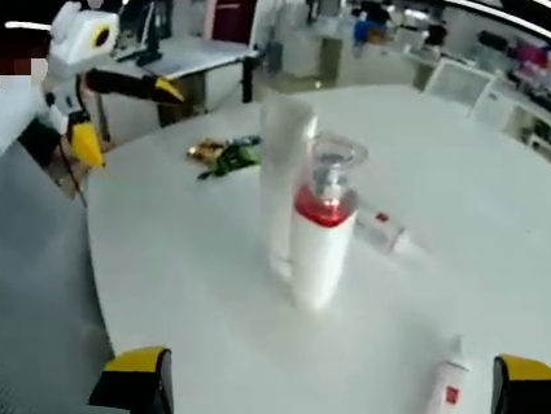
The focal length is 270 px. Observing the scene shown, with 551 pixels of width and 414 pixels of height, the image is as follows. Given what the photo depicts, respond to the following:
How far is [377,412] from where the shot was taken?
17.2 cm

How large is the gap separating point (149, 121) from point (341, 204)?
6.291 feet

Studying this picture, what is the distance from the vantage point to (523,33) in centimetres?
214.2

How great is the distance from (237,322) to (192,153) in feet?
1.110

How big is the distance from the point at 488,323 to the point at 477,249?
12.3cm

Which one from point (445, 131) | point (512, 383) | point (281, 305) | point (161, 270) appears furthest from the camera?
point (445, 131)

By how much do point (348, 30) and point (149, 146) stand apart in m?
3.056

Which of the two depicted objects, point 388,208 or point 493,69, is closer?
point 388,208

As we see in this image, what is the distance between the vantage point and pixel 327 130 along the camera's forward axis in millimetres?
578

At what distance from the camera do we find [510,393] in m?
0.046

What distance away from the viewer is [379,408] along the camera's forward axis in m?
0.174

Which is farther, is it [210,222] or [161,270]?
[210,222]

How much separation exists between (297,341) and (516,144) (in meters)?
0.952

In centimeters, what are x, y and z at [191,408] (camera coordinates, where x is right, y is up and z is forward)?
(-8.3, -16.6, 18.2)

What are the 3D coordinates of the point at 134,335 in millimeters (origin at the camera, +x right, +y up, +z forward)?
(-152, -124, 234)

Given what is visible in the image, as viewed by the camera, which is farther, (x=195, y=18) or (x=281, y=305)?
(x=195, y=18)

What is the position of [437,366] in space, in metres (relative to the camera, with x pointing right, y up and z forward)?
(0.147, -0.152, 0.194)

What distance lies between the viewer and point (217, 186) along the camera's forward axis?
0.418 m

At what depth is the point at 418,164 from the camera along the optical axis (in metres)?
0.479

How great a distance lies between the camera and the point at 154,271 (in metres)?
0.297

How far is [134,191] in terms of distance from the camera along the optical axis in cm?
41.9

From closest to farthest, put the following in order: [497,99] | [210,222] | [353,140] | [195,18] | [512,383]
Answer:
[512,383] < [210,222] < [353,140] < [497,99] < [195,18]

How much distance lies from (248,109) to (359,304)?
1.888 ft
